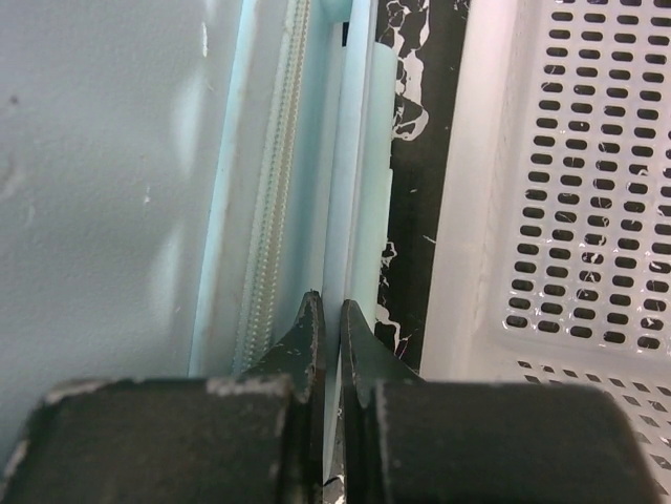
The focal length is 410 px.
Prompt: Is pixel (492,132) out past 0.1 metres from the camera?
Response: Yes.

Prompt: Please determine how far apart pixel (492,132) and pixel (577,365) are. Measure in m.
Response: The distance is about 0.13 metres.

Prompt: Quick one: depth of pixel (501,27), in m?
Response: The depth is 0.21 metres.

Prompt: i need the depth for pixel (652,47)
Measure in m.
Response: Around 0.21 metres.

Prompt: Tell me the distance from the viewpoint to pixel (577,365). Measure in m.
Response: Estimated at 0.21 metres.

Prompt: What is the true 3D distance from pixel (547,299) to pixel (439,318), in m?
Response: About 0.06 metres.

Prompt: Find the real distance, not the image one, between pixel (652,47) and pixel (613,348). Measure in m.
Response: They're about 0.16 metres apart.

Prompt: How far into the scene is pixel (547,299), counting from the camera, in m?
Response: 0.21 metres, roughly.

